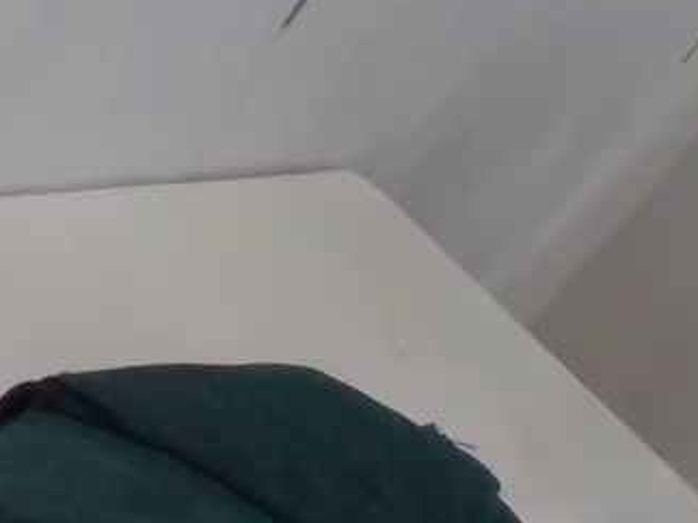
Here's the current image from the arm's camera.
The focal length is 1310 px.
The point at <541, 195> — depth, in mm? Close to 1330 millimeters.
Depth to the point at <591, 454>, please. Report lengths in mm. Roughly 790 millimeters from the viewpoint.
Give me the depth of the point at <3, 379>. Report lengths in mm. Maybe 504 millimeters.
